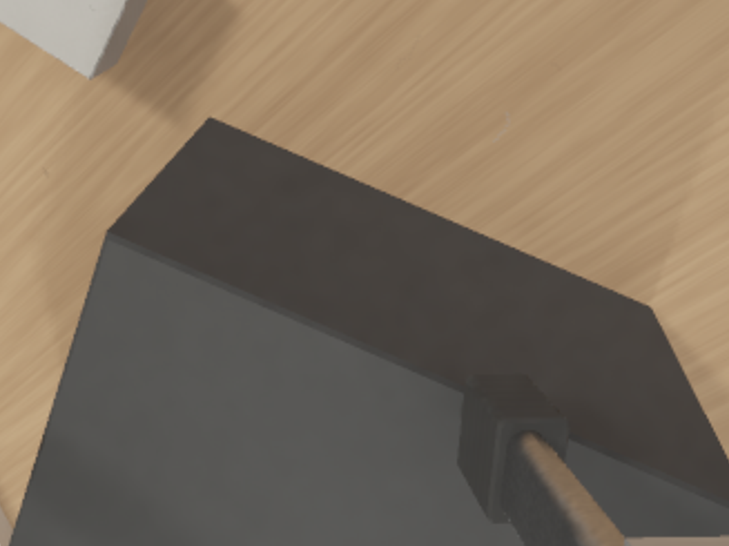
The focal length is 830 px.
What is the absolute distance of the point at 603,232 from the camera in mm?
195

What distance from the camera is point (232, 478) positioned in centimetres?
14.2

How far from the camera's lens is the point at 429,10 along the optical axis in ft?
0.58

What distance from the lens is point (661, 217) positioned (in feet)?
0.63

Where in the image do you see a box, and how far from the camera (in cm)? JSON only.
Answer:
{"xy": [322, 446], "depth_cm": 13.7}

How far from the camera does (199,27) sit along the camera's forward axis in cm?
18.0

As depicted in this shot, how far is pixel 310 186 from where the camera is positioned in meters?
0.18

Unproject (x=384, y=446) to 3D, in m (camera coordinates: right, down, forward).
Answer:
(0.003, 0.029, 0.136)

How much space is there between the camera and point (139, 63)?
0.18 m

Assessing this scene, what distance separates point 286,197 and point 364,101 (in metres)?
0.03

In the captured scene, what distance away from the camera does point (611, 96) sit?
0.599ft

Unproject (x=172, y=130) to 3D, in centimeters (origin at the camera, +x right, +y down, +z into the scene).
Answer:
(-4.5, -3.3, 19.0)
